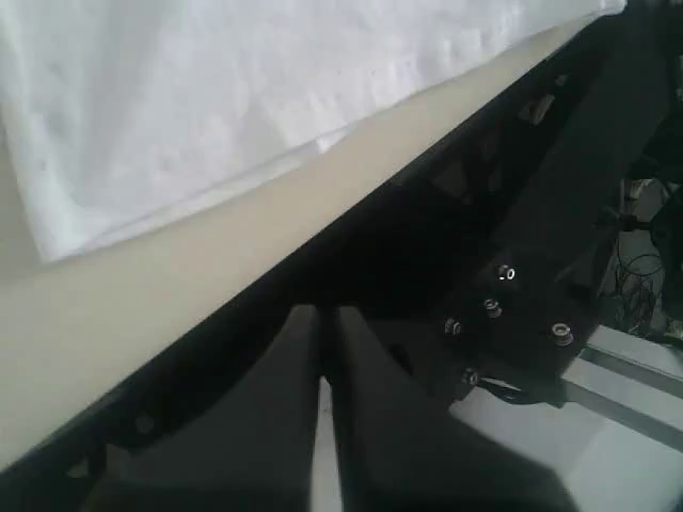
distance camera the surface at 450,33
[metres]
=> 0.288 m
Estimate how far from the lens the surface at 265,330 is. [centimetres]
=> 27.0 cm
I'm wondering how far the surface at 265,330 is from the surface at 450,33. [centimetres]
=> 18.8 cm
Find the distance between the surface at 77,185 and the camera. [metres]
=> 0.190 m
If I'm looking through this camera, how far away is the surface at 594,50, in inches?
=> 15.7 in
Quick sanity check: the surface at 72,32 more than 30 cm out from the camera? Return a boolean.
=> false
